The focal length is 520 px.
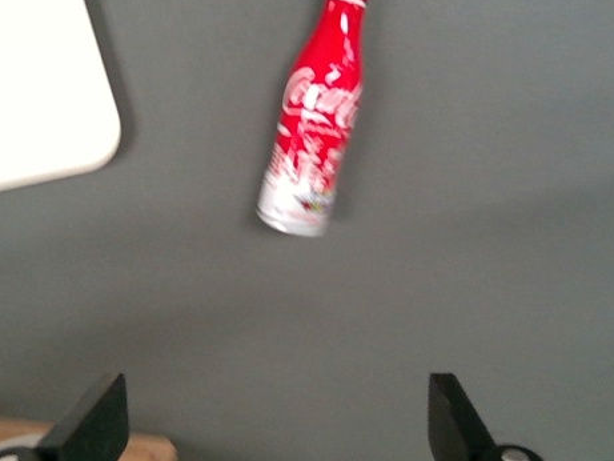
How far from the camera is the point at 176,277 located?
432 millimetres

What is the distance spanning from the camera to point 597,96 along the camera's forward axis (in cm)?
40.1

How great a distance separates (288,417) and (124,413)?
0.364 m

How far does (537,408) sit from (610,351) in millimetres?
86

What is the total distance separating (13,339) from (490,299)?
1.363 ft

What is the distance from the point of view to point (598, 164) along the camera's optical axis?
419mm

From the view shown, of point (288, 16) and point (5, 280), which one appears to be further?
point (5, 280)

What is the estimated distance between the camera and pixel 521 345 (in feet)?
1.542

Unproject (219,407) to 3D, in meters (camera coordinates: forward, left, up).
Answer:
(0.474, 0.080, -0.161)

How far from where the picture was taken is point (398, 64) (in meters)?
0.386

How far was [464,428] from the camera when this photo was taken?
0.365ft

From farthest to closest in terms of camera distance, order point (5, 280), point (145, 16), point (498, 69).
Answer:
point (5, 280), point (498, 69), point (145, 16)

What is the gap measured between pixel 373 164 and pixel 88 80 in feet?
0.743

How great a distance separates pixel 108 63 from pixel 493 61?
0.956 feet

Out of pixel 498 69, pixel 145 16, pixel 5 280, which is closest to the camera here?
pixel 145 16

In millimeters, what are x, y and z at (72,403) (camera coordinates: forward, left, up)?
(466, 211, -155)

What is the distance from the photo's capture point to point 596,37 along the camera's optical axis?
15.20 inches

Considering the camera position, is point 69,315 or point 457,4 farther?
point 69,315

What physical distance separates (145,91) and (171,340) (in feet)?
0.695

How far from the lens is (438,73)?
38.9 centimetres

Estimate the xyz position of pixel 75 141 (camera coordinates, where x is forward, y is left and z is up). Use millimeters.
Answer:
(389, 178, 68)

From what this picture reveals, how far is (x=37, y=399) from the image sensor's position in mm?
463
